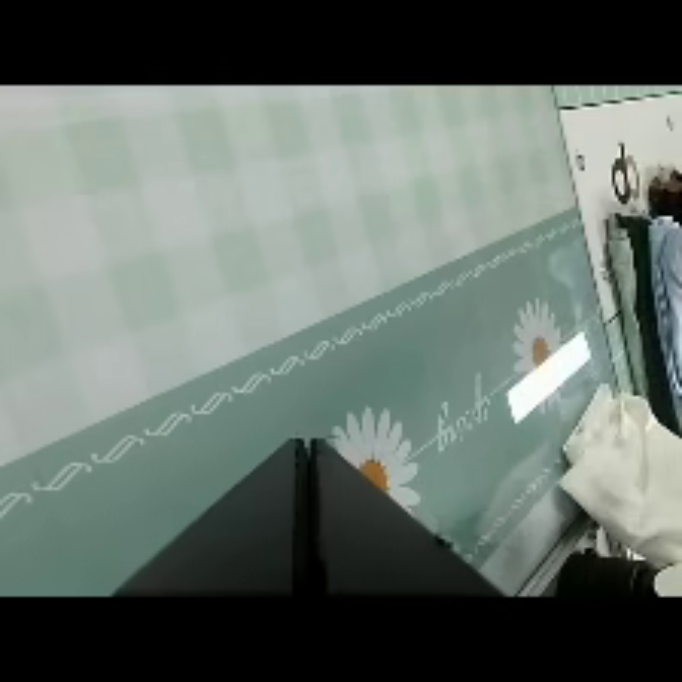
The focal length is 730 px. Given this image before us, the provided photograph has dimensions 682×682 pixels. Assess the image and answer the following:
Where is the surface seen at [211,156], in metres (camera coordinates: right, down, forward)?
(-0.067, -0.124, 0.461)

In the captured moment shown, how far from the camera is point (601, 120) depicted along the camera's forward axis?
37.59 inches

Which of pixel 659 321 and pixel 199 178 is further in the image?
pixel 659 321

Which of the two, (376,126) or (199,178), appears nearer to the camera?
(199,178)

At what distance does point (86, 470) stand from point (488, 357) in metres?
0.422

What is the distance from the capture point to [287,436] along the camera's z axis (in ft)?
1.594

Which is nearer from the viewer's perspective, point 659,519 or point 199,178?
point 199,178

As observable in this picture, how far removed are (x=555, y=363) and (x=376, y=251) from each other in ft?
1.034

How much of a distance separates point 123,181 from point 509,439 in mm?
451

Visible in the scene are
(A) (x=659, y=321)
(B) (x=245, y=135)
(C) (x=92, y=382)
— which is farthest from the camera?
(A) (x=659, y=321)

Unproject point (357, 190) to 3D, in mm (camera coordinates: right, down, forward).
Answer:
(31, -126, 566)

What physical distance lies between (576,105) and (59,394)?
769 millimetres

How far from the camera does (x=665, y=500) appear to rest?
0.793 metres

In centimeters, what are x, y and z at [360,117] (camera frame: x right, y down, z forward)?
(3.4, -18.7, 57.9)

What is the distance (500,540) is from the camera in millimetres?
668

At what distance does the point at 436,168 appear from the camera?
652 millimetres

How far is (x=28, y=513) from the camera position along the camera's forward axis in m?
0.354

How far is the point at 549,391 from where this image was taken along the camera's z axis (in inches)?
30.42

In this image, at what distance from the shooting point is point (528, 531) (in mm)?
706

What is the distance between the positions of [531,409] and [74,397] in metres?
0.498

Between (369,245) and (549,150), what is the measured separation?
1.225ft

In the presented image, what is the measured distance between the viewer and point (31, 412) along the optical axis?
360mm

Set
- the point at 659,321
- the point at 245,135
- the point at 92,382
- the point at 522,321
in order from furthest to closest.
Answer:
the point at 659,321
the point at 522,321
the point at 245,135
the point at 92,382
